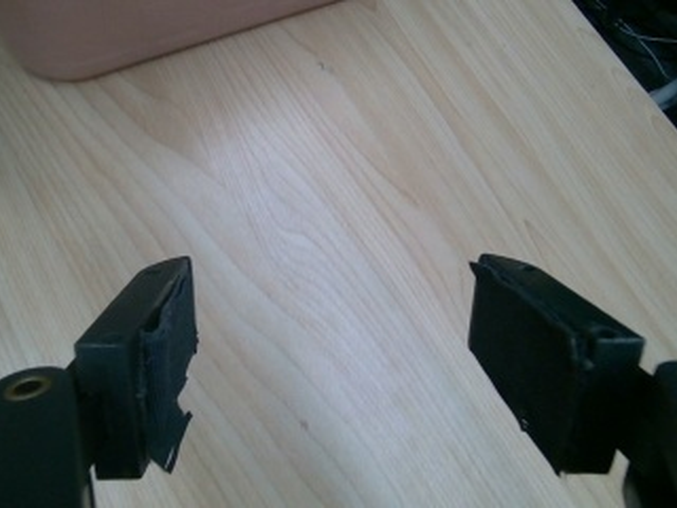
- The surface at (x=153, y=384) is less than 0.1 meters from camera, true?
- Yes
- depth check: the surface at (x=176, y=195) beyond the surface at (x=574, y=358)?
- Yes
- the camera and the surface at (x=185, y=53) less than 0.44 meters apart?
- Yes
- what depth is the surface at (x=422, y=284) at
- 0.256 meters
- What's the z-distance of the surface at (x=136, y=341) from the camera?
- 0.066 meters
